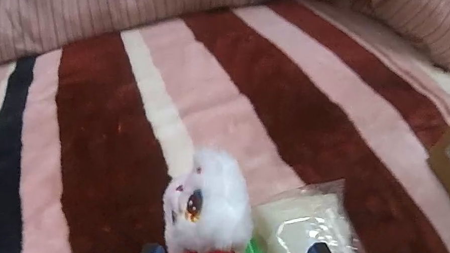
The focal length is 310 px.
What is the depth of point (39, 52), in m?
0.30
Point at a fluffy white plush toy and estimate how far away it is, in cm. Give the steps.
Position in the image: (207, 206)
Endpoints: (164, 231), (251, 221)
Apparent span = √((251 − 164)² + (231 − 221)²) = 88 px
True span ≈ 4.0 cm
Distance = focal length × true span / apparent span = 310 × 4.0 / 88 = 14.1 cm
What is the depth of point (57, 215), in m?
0.17
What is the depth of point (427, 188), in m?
0.21
